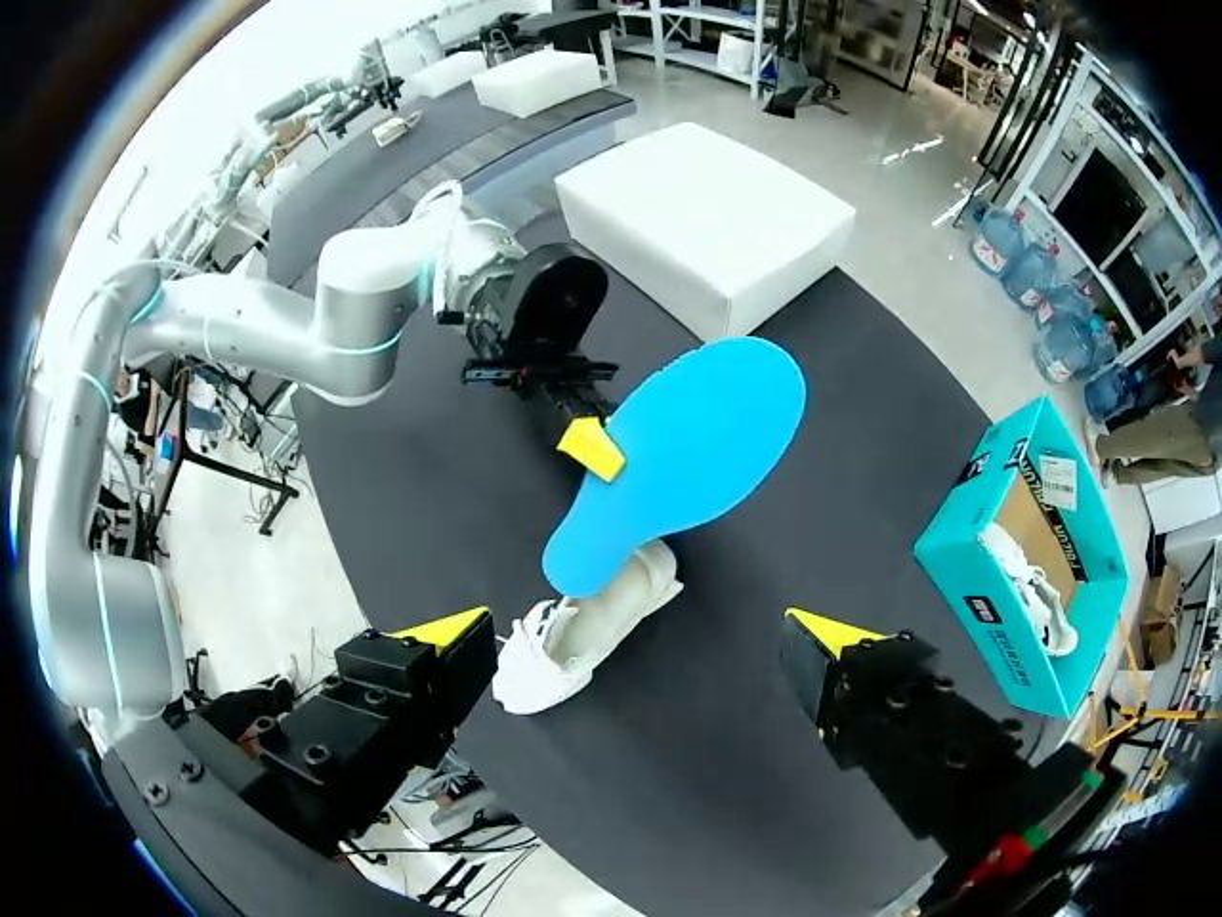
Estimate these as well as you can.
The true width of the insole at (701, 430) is 8.7 centimeters.
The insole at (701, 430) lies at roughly 21.4 centimeters from the camera.
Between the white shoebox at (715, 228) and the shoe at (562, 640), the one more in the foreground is the shoe.
